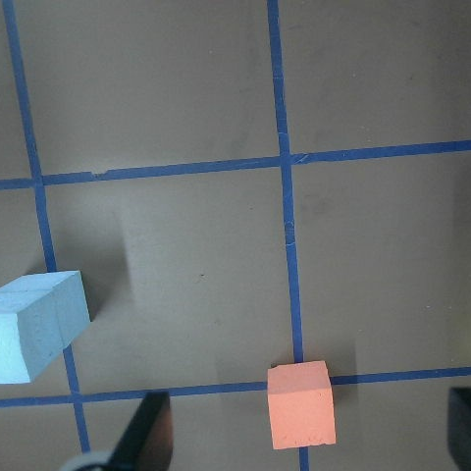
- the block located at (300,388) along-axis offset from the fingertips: 26.4 centimetres.
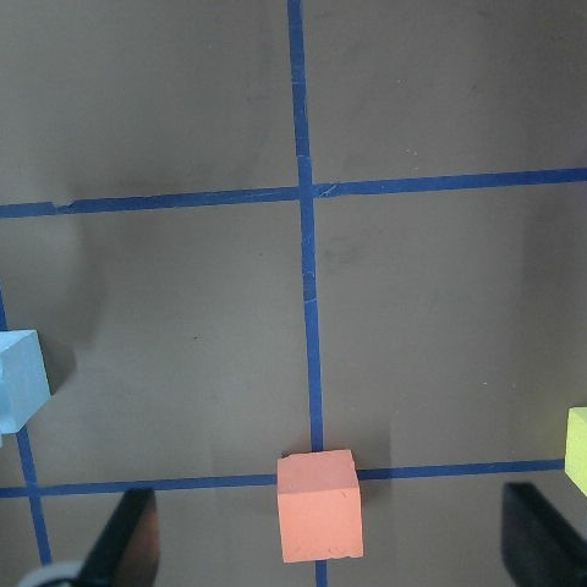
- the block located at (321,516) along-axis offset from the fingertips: 24.7 centimetres.
